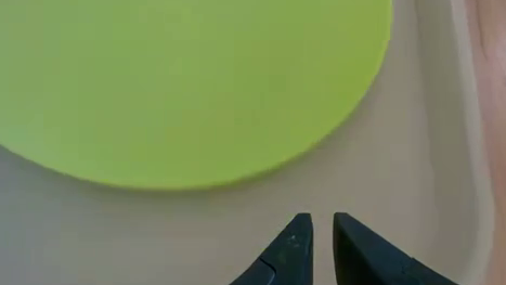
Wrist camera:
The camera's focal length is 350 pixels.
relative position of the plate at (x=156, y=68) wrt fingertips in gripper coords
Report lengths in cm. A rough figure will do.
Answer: 8 to the left, 4 up, 10 forward
